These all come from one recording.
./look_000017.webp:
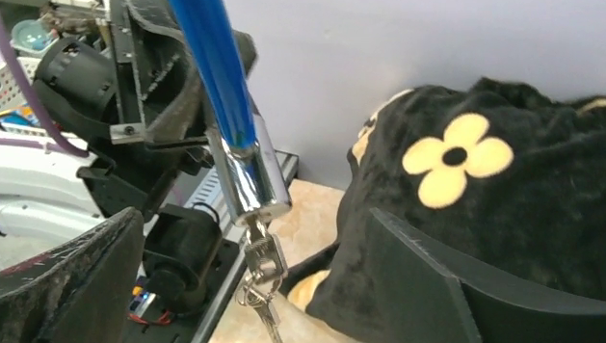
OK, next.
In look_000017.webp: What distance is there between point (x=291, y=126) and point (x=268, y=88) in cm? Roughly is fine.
8
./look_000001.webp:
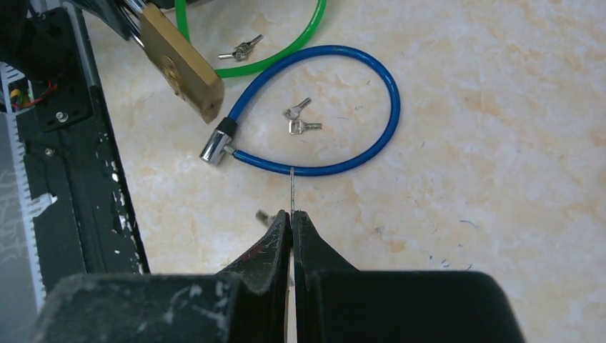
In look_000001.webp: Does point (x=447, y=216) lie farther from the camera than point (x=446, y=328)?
Yes
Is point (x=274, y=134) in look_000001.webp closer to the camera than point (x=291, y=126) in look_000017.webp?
Yes
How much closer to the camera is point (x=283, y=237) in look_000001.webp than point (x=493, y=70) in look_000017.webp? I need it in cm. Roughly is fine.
43
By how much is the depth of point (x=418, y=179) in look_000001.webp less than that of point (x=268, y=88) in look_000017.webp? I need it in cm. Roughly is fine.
30
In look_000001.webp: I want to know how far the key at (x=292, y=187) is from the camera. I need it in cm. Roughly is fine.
37
